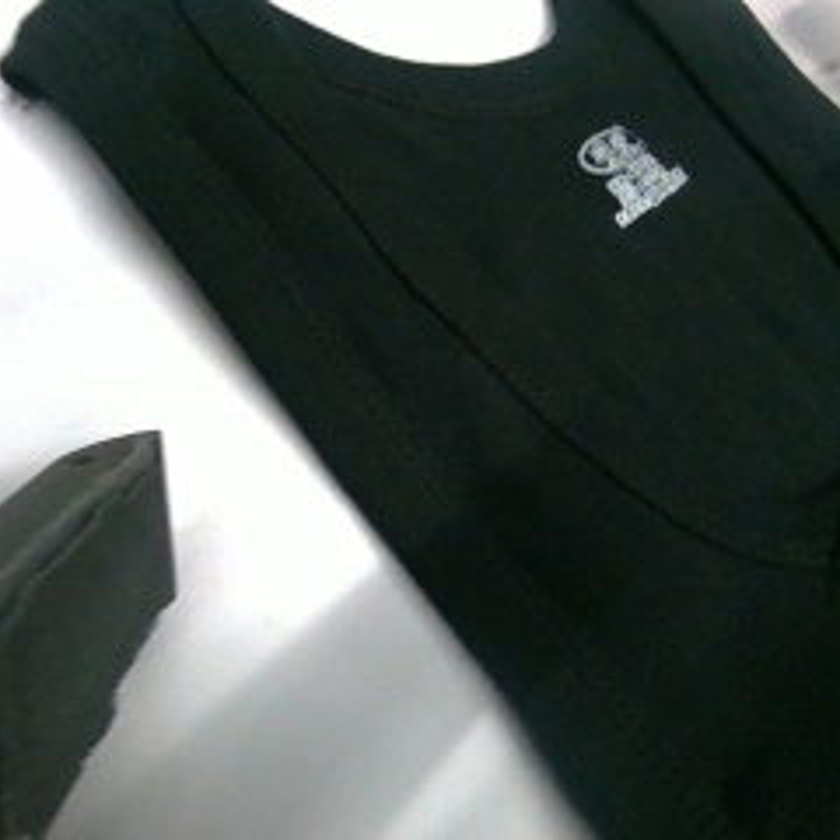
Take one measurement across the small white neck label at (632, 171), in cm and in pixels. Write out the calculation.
True size ≈ 2.3 cm
Edges: (605, 131), (657, 206)
Size in the image = √((657 - 605)² + (206 - 131)²) = 91 px
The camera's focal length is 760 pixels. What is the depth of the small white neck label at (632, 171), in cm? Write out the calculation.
Distance from the camera = focal length × true size / size in the image = 760 × 2.3 / 91 = 19.2 cm
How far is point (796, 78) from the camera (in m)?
0.231
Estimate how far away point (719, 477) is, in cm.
15.3
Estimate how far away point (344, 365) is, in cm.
13.0
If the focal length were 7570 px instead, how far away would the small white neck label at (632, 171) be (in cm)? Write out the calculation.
Distance from the camera = focal length × true size / size in the image = 7570 × 2.3 / 91 = 191.3 cm
